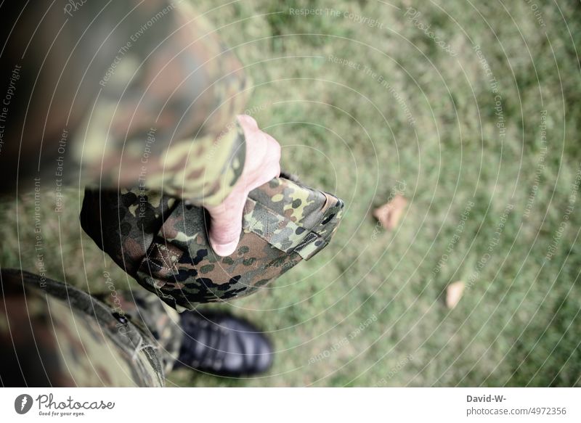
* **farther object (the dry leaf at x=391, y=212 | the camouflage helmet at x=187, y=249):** the dry leaf
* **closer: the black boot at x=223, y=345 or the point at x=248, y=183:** the point at x=248, y=183
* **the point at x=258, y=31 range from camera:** 1075 mm
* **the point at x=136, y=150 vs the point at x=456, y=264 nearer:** the point at x=136, y=150
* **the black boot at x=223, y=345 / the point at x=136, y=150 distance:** 520 mm
